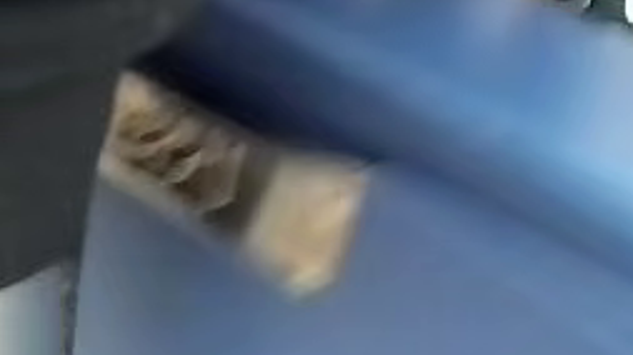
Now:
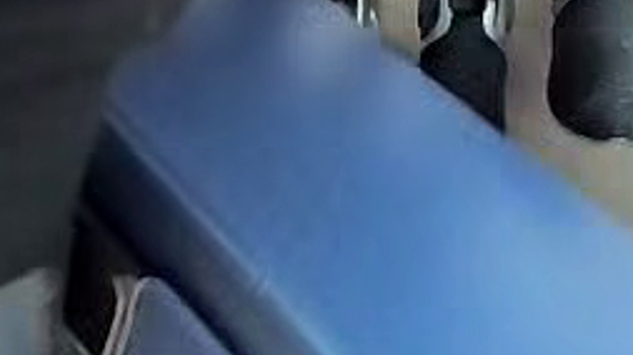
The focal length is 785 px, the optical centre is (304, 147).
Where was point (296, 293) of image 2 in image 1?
moved
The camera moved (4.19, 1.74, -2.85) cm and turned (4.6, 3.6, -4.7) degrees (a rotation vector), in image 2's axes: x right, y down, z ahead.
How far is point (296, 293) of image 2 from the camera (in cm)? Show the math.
Same point in image 1: it moved, so can't triangulate
Estimated depth: about 7.3 cm
